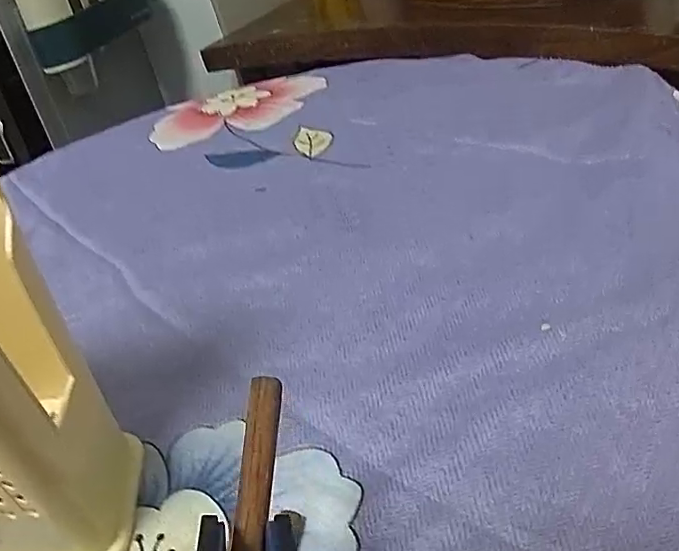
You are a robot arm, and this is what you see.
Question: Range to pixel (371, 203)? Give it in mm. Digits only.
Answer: 342

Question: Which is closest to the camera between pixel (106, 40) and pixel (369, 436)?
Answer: pixel (369, 436)

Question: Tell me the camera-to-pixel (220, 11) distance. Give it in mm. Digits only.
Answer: 862

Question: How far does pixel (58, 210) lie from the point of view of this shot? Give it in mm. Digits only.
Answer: 432

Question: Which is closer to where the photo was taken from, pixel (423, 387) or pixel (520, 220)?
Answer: pixel (423, 387)

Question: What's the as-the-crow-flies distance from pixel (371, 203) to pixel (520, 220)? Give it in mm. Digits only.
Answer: 86

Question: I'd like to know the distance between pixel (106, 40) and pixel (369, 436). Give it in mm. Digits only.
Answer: 749

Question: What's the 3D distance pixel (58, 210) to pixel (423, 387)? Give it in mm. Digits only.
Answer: 333

